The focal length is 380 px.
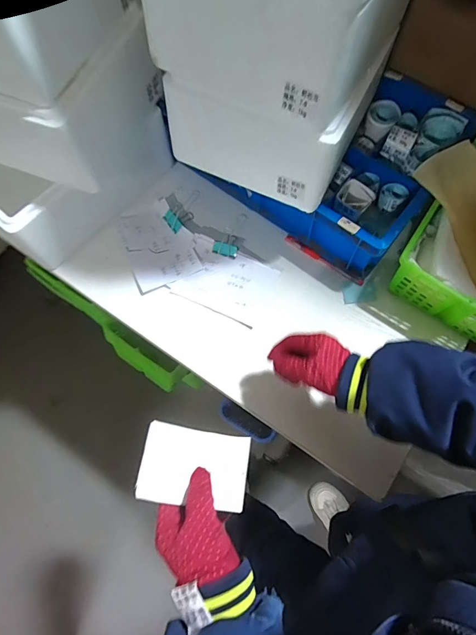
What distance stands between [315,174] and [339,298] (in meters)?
0.208

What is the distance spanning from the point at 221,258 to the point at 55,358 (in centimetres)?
99.8

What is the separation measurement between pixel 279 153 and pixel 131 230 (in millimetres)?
298

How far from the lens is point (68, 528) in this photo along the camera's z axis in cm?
115.5

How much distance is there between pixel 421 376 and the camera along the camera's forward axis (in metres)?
0.348

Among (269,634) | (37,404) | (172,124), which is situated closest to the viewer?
(269,634)

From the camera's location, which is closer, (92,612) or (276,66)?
(276,66)

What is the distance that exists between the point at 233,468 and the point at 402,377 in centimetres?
19.2

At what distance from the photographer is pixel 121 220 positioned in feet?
2.160

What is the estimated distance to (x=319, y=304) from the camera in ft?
1.974

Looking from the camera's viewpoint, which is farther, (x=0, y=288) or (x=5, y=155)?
(x=0, y=288)

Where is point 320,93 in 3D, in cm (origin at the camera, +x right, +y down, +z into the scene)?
(8.3, -22.1, 38.3)

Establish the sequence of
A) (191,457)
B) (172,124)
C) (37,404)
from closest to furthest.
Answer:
(191,457)
(172,124)
(37,404)

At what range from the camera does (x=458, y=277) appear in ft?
1.770

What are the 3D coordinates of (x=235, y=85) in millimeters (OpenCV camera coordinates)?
(-2, -252, 423)

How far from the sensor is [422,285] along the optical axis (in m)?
0.535

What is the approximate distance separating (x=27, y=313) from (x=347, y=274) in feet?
3.960

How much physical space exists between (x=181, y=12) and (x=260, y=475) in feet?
3.725

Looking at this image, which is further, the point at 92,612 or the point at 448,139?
the point at 92,612

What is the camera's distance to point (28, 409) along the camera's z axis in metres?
1.303

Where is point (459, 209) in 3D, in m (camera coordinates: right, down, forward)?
(0.314, -0.152, 0.532)

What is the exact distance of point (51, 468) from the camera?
1215mm

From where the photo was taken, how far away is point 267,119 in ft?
1.434
